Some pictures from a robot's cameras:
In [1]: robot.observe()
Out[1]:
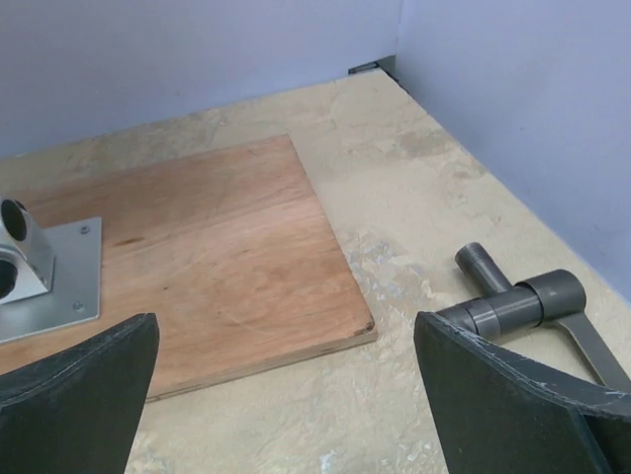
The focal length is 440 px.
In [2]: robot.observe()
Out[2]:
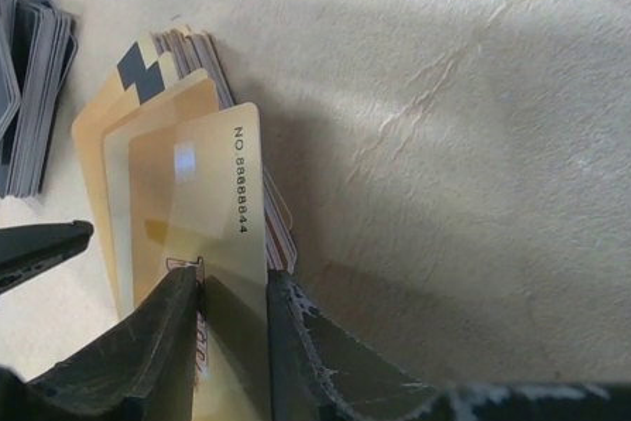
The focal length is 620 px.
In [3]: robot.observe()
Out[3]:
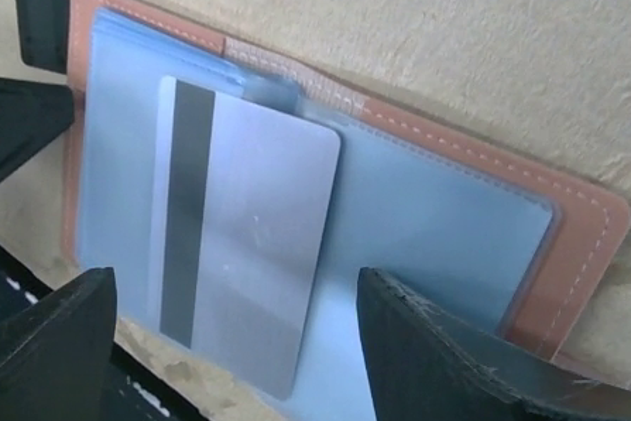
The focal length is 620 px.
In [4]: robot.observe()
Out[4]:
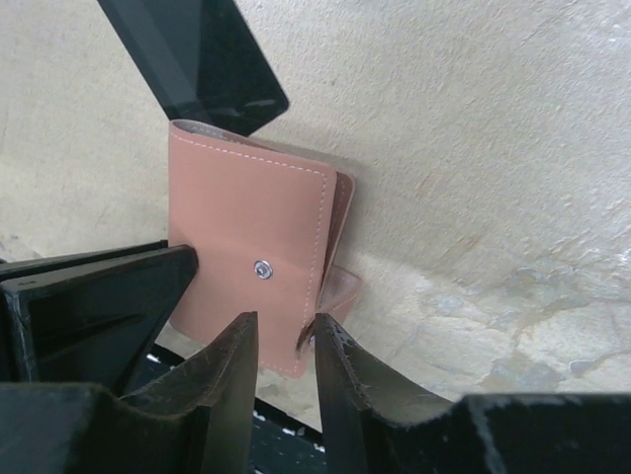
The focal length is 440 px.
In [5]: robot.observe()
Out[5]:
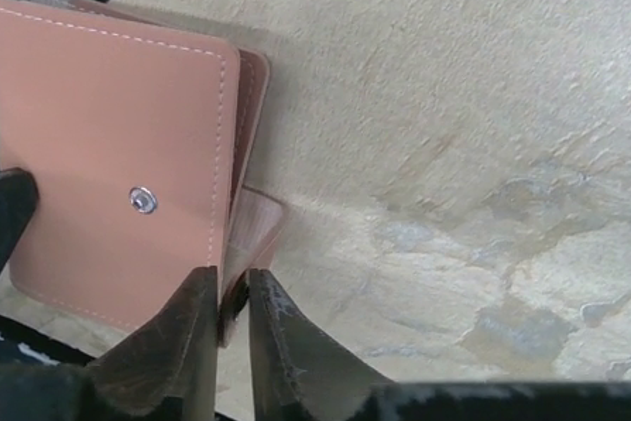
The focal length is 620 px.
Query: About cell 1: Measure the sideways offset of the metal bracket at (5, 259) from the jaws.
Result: 17.3 cm to the left
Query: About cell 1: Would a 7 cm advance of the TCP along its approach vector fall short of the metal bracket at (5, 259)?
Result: Yep
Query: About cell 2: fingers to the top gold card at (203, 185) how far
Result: 2.6 cm
